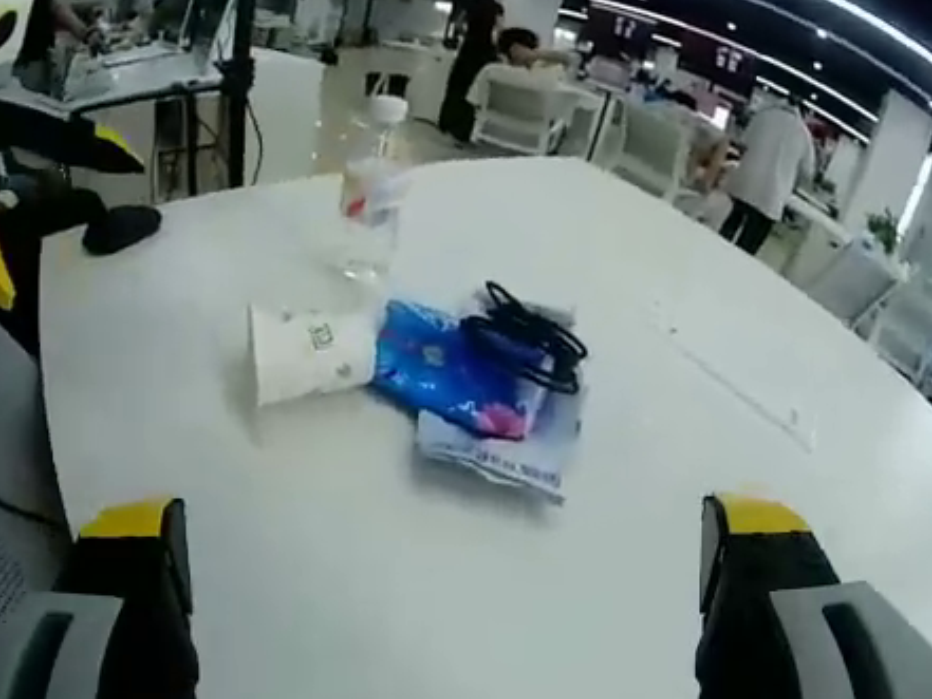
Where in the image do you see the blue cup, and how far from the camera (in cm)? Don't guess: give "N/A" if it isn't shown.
N/A

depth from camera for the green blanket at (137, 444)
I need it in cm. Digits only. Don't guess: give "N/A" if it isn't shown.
N/A

For a 8 centimeters opening, is the tipped white paper cup narrow enough? Return a boolean. Don't guess: give "N/A" if it isn't shown.
True

